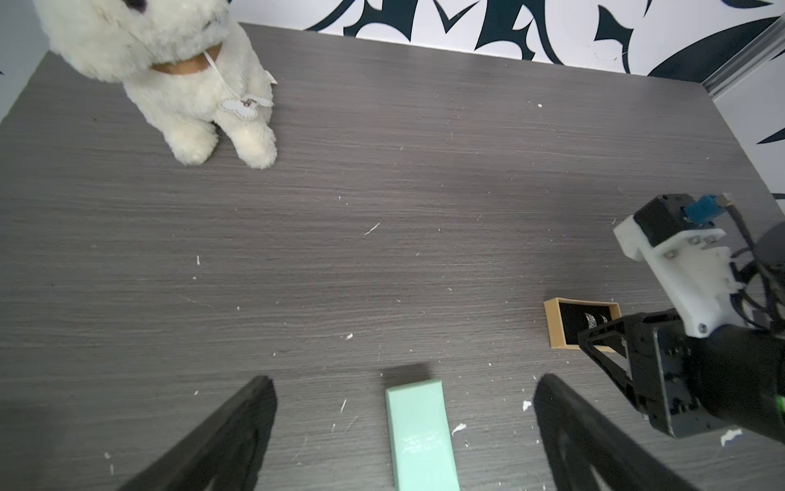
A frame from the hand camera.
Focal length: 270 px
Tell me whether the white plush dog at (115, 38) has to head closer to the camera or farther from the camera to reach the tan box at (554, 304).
Farther
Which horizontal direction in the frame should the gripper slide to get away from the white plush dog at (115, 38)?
Right
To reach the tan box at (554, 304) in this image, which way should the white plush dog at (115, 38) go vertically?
Down
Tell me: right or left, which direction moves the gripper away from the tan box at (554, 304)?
Left
